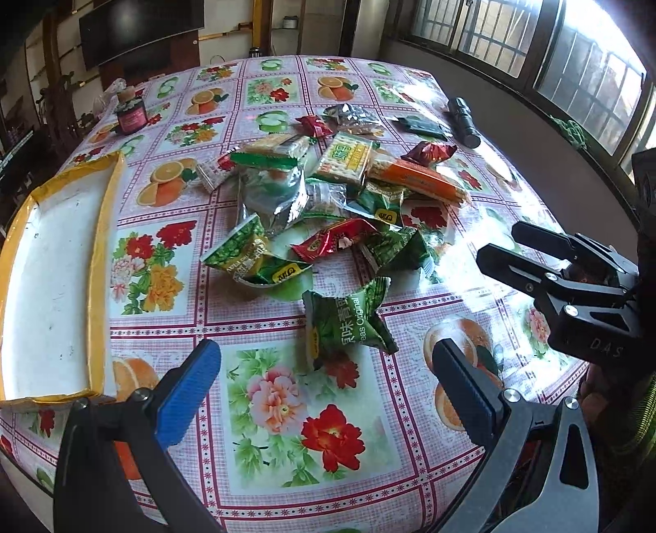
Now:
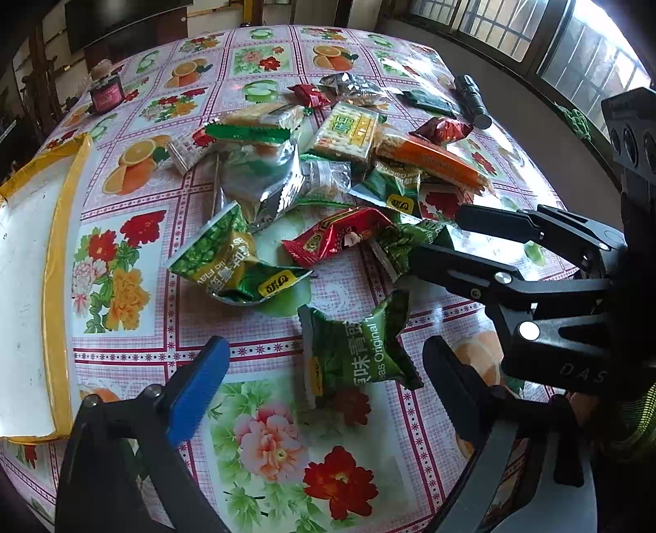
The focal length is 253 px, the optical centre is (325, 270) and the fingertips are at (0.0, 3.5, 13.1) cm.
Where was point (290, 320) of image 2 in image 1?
[296, 303]
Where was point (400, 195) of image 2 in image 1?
[386, 209]
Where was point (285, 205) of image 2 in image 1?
[294, 217]
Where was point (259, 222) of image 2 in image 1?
[273, 230]
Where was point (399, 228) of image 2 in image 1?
[383, 234]
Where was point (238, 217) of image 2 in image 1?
[257, 225]
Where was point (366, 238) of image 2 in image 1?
[356, 242]
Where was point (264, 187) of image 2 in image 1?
[277, 203]
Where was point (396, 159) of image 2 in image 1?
[384, 180]
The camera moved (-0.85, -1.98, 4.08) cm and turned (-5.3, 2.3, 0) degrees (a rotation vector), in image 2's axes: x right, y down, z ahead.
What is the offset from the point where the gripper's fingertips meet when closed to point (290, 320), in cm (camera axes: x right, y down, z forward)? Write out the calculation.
Match in image 1: (296, 303)
Lens distortion: small
With the camera's turn undone = (296, 303) rotated by (5.3, -2.3, 0) degrees = (286, 280)
Shift in y = 280 − 320 = -40 px
Pixels from centre = 280 − 270 = 10 px
Depth = (focal length × move down − pixels from centre × move ahead) ÷ shift = (253 × (-1.98) − 10 × 4.08) ÷ (-40) = (-500.94 − 40.8) ÷ (-40) = -541.74 ÷ (-40) = 13.5 cm
Right of the camera = (x − centre x) × depth ÷ focal length = (290 − 325) × 13.5 ÷ 253 = -1.9 cm
Down from the camera = (y − centre y) × depth ÷ focal length = (320 − 270) × 13.5 ÷ 253 = 2.7 cm
From the fingertips = (right, down, depth) − fingertips = (-1.9, 2.7, 13.5) − (0.0, 3.5, 13.1) = (-1.9, -0.8, 0.4) cm
Between the fingers? maybe
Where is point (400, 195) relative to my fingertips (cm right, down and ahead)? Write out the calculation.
Match in image 1: (386, 209)
Lens distortion: too large to triangulate
Depth ≈ 16.5 cm
Right of the camera ≈ 5.2 cm
Down from the camera ≈ -5.2 cm
From the fingertips = (right, down, depth) − fingertips = (5.2, -5.2, 16.5) − (0.0, 3.5, 13.1) = (5.2, -8.7, 3.4) cm
Between the fingers? no
